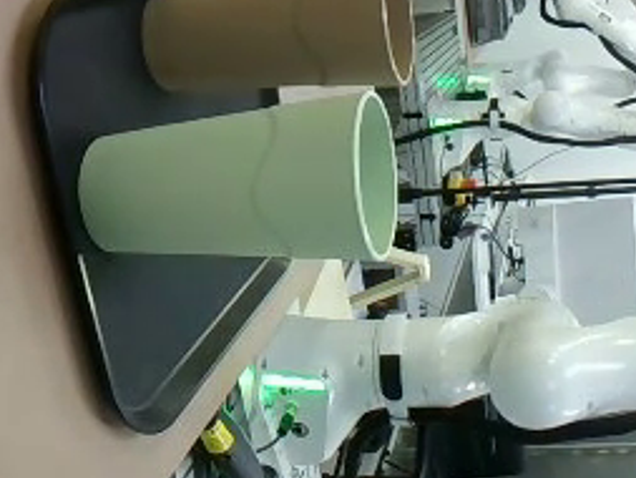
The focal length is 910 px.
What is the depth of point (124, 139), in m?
0.462
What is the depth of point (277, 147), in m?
0.422
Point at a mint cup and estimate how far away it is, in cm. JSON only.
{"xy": [295, 177], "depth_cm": 41.6}
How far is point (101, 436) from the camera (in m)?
0.487
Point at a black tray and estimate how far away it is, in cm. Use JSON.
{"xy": [162, 315], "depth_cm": 59.6}
